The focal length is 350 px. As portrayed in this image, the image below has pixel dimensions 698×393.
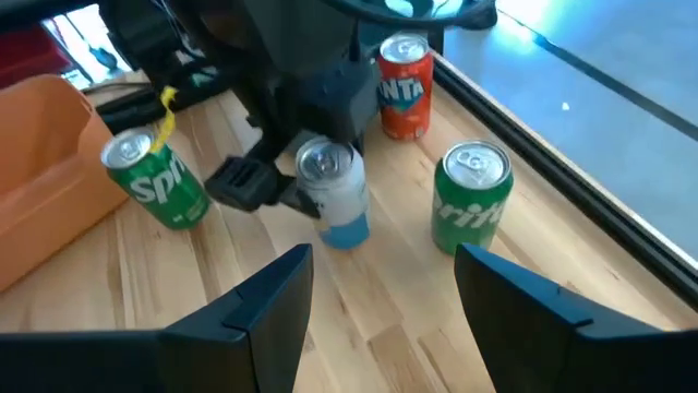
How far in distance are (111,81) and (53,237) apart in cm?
36.2

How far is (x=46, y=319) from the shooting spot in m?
0.396

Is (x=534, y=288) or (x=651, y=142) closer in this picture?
(x=534, y=288)

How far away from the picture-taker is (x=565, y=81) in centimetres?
172.4

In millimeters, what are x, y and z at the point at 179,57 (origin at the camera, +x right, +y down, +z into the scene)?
(-289, -228, 574)

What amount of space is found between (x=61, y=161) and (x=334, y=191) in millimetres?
482

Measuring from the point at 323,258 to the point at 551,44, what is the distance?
2.064 meters

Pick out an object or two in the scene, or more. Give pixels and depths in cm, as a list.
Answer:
- red can [406, 88]: 40.4 cm

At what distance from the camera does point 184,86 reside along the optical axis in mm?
583

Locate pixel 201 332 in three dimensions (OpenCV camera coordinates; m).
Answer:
(-0.025, 0.022, 0.057)

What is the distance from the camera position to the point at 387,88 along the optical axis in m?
0.414

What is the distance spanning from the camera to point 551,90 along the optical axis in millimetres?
1703

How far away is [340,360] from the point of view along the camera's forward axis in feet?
1.095

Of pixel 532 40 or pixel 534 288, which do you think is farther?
pixel 532 40

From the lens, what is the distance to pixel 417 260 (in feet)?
1.254

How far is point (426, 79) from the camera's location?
1.331 ft

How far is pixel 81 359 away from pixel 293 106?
0.804 ft

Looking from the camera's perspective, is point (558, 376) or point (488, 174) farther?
point (488, 174)
